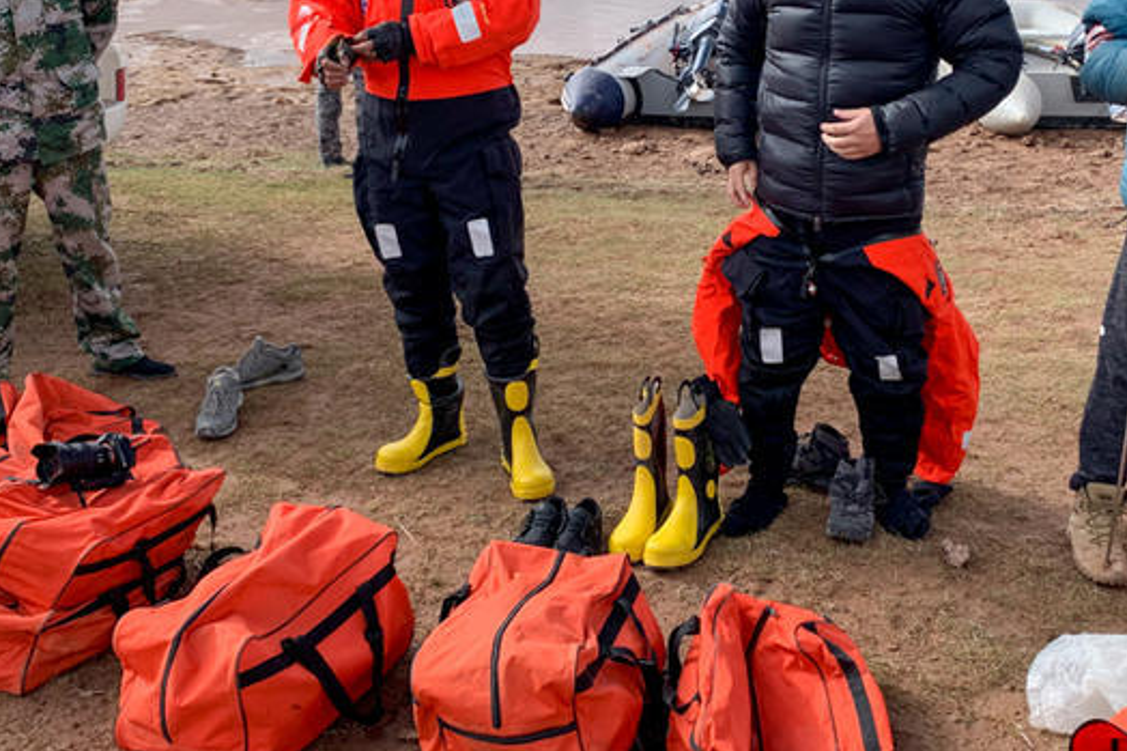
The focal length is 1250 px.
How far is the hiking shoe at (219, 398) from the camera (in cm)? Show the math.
Opposite edges: (230, 366), (211, 441)
Actual size parallel to the image plane ≈ 28.7 cm
Size in the image = √((230 − 211)² + (441 − 366)²) = 77 px
Distance = focal length × actual size ÷ size in the image = 1250 × 28.7 ÷ 77 = 465.9 cm
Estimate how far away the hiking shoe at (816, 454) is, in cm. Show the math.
Opposite edges: (830, 425), (811, 491)
Actual size parallel to the image plane ≈ 23.2 cm
Size in the image = √((830 − 811)² + (491 − 425)²) = 69 px
Distance = focal length × actual size ÷ size in the image = 1250 × 23.2 ÷ 69 = 420.3 cm
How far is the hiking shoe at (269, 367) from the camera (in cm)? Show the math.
Opposite edges: (234, 366), (304, 366)
Actual size parallel to the image plane ≈ 28.3 cm
Size in the image = 304 − 234 = 70 px
Distance = focal length × actual size ÷ size in the image = 1250 × 28.3 ÷ 70 = 505.4 cm
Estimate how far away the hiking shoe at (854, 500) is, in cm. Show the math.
Opposite edges: (851, 457), (850, 543)
Actual size parallel to the image plane ≈ 26.5 cm
Size in the image = √((851 − 850)² + (543 − 457)²) = 86 px
Distance = focal length × actual size ÷ size in the image = 1250 × 26.5 ÷ 86 = 385.2 cm
